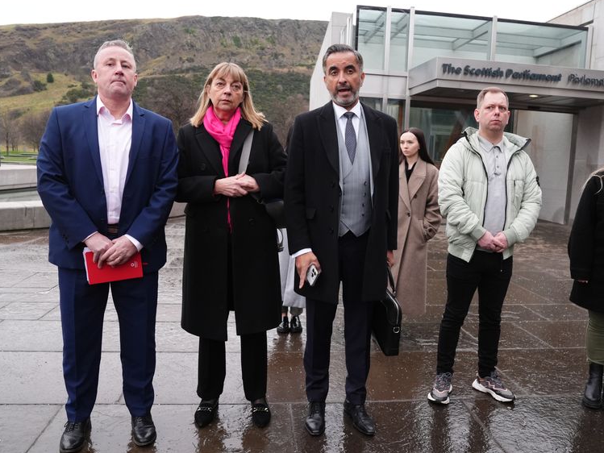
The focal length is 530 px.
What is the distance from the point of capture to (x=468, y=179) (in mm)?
3525

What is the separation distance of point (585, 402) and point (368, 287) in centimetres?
177

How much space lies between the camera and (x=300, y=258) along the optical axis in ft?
10.1

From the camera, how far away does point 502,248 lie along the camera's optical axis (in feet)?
11.0

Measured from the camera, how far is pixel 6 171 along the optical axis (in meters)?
25.8

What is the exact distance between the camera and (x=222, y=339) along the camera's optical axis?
316 centimetres

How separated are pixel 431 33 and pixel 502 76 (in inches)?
104

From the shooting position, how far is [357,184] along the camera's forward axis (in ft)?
10.2

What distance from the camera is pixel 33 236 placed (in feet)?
32.9

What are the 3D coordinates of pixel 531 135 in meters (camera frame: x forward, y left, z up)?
(17.11, -7.53, 2.98)

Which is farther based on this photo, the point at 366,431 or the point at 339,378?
the point at 339,378

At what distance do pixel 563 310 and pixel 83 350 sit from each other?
16.5 feet

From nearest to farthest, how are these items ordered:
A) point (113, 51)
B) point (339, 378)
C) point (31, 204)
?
1. point (113, 51)
2. point (339, 378)
3. point (31, 204)

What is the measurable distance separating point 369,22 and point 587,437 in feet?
44.8

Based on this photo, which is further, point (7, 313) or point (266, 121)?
point (7, 313)

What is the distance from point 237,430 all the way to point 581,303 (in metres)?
2.45

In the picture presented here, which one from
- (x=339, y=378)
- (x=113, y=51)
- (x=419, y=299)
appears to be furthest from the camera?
(x=419, y=299)

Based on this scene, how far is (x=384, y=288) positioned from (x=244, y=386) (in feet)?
3.52

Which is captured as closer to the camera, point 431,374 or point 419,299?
point 431,374

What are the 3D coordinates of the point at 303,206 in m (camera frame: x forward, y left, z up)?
(3.13, -0.01, 0.12)

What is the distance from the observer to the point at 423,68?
13563 millimetres

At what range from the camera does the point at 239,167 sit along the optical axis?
10.6 feet

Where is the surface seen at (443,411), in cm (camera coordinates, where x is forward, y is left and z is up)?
(336, -91, -120)
